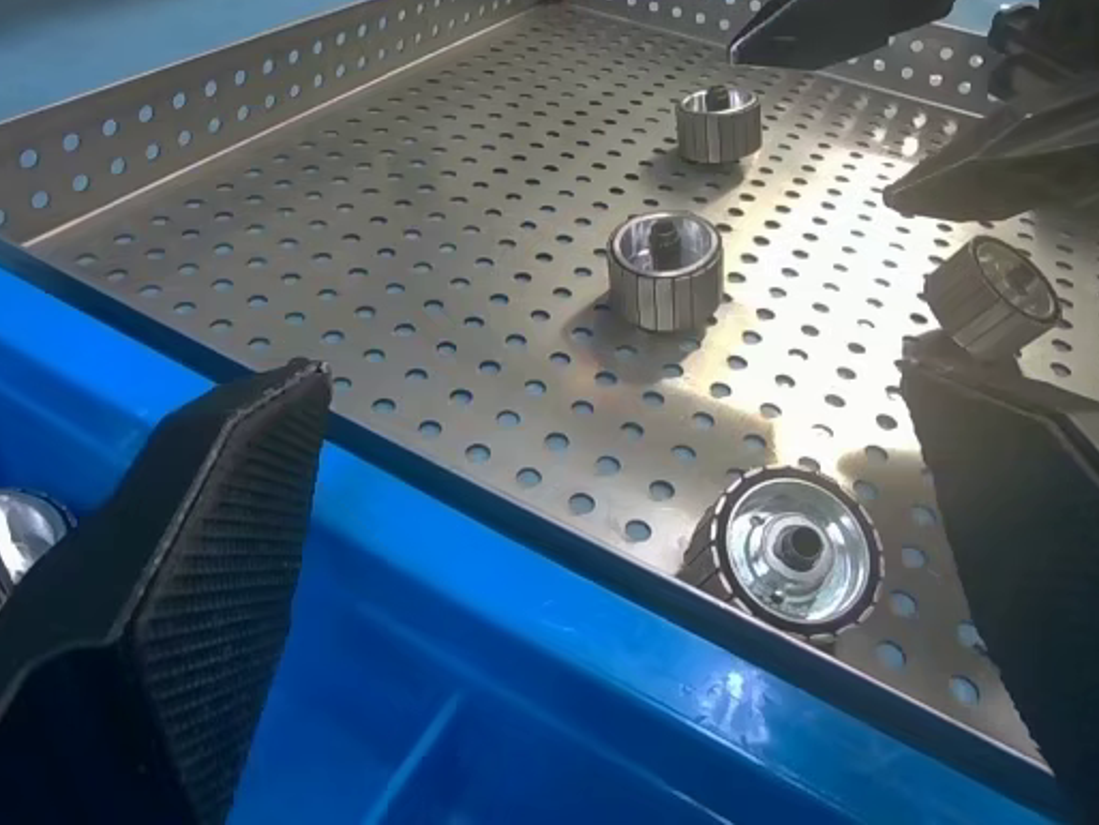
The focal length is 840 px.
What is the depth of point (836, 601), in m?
0.16
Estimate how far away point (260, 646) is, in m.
0.08
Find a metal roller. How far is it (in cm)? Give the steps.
Pixel: (665, 256)
Edge pixels: (665, 213), (665, 331)
Apparent size = 331 - 213 = 118 px
Real size ≈ 3.8 cm
Depth = focal length · real size / apparent size = 840 · 3.8 / 118 = 27.1 cm
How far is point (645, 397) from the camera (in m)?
0.24
